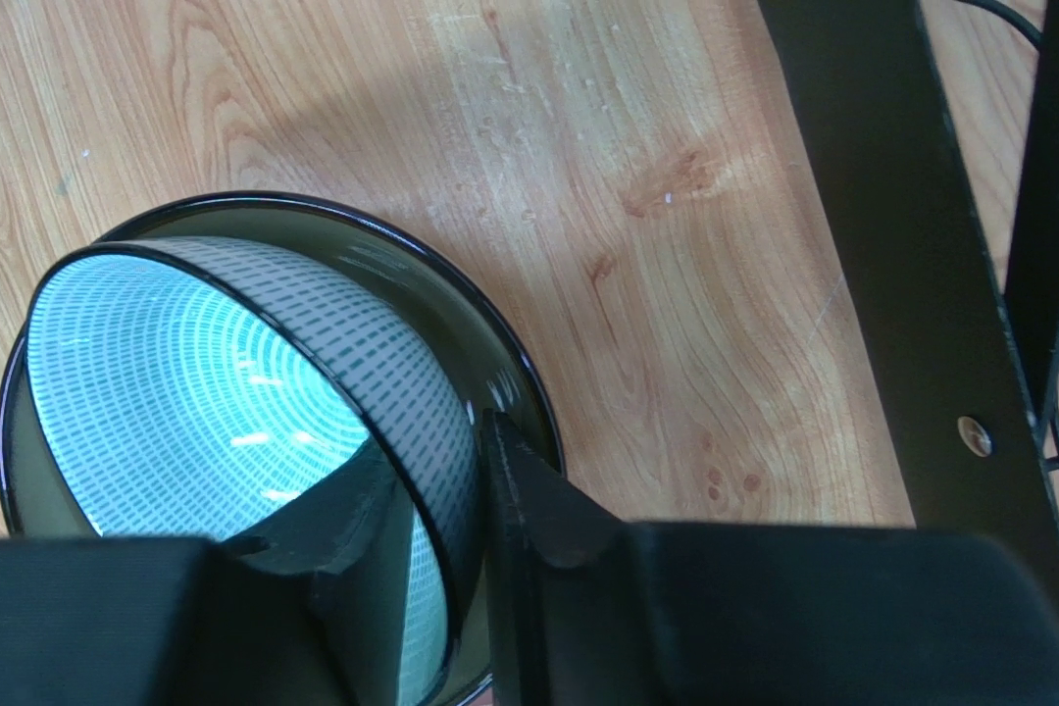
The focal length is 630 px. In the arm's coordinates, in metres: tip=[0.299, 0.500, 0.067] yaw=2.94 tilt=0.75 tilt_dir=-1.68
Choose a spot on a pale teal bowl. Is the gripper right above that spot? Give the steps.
Pale teal bowl: pixel (210, 428)
Spot straight below the gripper: (443, 423)
Error right in the image ≈ -0.061 m
Error up in the image ≈ -0.004 m
Image right, in the arm's axes = (cos(yaw), sin(yaw)) = (cos(2.94), sin(2.94)) = (-0.980, 0.200)
Image up, in the arm's axes = (-sin(yaw), cos(yaw)) = (-0.200, -0.980)
Move = error right × image right + error up × image up = -0.061 × (-0.980, 0.200) + (-0.004) × (-0.200, -0.980) = (0.061, -0.008) m
Goal = tip + move = (0.299, 0.500) + (0.061, -0.008) = (0.360, 0.492) m
Length of the move = √(0.061² + (-0.008)²) = 0.062 m
Lined up (within 0.02 m)? 0.062 ≥ 0.02, so no
